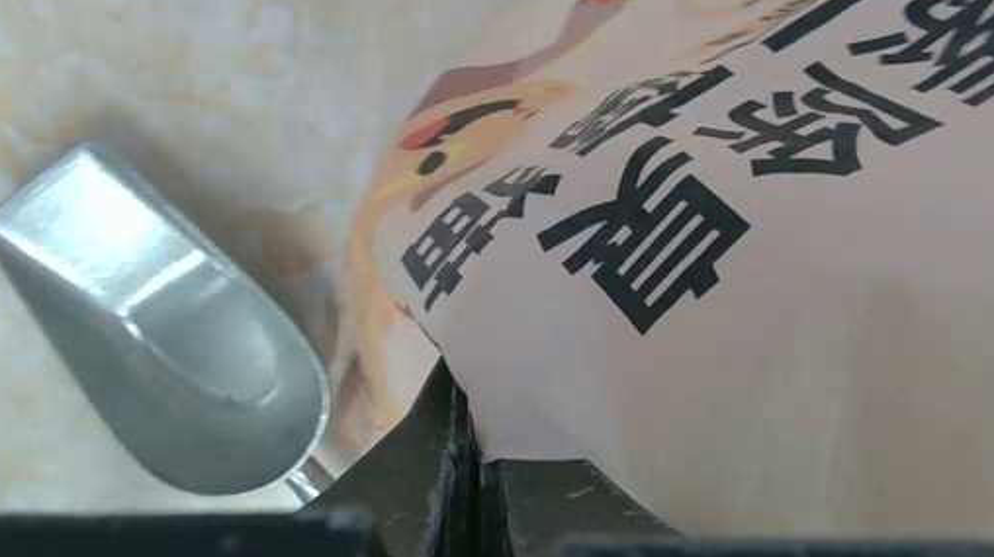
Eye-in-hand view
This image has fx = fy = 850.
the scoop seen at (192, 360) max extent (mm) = 144
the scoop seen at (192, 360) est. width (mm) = 75
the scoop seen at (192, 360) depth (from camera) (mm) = 341
